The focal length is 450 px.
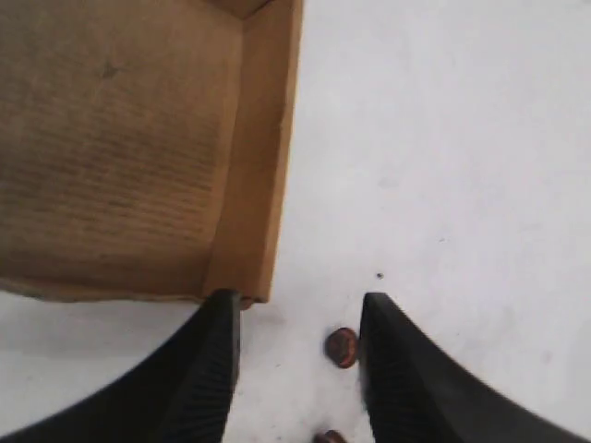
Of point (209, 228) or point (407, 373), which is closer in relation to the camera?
point (407, 373)

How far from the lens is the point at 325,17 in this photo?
29.4cm

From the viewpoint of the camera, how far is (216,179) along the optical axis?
0.223 meters

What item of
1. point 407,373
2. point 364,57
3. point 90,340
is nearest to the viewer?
point 407,373

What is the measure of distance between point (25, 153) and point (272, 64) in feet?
0.372

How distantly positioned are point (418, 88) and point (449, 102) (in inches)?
1.46

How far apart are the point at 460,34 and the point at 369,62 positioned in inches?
5.03

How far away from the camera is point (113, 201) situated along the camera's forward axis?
0.193 meters

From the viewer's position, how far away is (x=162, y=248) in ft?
0.660

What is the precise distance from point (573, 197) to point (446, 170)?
0.689 feet

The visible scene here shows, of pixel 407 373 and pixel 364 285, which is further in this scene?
pixel 364 285

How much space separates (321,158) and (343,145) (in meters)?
0.022

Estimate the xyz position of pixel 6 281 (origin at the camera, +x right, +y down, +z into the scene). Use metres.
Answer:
(-0.087, 0.024, 0.139)

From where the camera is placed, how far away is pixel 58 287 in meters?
0.155

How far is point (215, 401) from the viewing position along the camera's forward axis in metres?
0.094

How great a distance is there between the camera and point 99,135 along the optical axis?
19.4 centimetres

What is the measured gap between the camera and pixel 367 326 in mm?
111

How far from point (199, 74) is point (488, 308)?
10.46 inches

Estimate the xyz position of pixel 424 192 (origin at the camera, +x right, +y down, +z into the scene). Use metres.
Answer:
(0.091, -0.007, 0.323)

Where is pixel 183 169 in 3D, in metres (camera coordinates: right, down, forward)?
(-0.053, -0.015, 0.215)

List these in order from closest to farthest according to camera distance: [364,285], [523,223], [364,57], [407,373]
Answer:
[407,373] → [364,285] → [364,57] → [523,223]

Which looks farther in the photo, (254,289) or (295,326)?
(295,326)

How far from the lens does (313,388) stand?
0.237 meters
